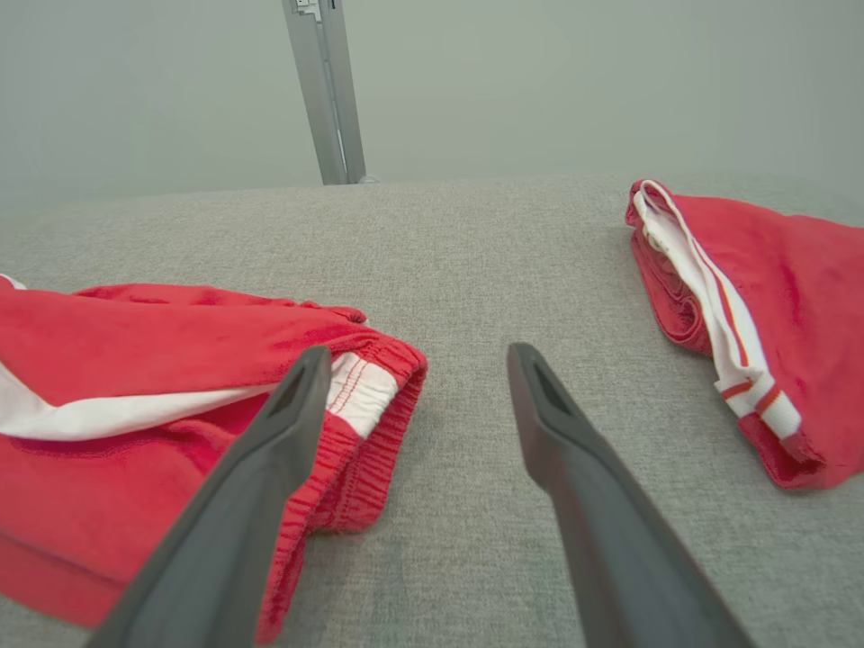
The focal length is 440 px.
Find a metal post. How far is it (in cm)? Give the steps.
Pixel: (326, 91)
Opposite edges: (302, 94), (354, 86)
Size in pixels = √((354 − 302)² + (94 − 86)²) = 53 px
True size ≈ 7.2 cm
Depth = focal length × true size ÷ size in pixels = 440 × 7.2 ÷ 53 = 59.8 cm
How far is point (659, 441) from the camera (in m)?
0.18
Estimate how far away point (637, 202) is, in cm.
25.0
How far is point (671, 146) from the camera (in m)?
0.61
